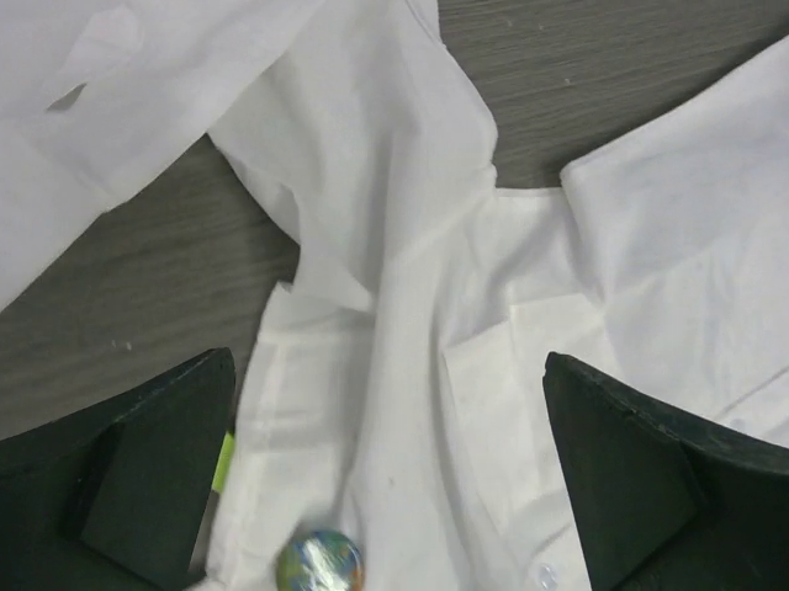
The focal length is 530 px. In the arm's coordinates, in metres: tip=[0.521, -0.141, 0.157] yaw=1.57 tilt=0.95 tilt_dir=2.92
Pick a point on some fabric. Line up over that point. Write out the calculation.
Fabric: at (707, 267)
Going straight down, the gripper lands at: (316, 344)
Gap right in the image ≈ 0.258 m
Gap up in the image ≈ 0.046 m
Image right, in the arm's axes = (cos(yaw), sin(yaw)) = (cos(1.57), sin(1.57)) = (0.001, 1.000)
Image up, in the arm's axes = (-sin(yaw), cos(yaw)) = (-1.000, 0.001)
Move = gap right × image right + gap up × image up = 0.258 × (0.001, 1.000) + 0.046 × (-1.000, 0.001) = (-0.046, 0.258) m
New position = tip + move = (0.521, -0.141) + (-0.046, 0.258) = (0.475, 0.117) m
Distance to move = √((-0.046)² + 0.258²) = 0.262 m
Lined up already (within 0.02 m)? 0.262 ≥ 0.02, so no
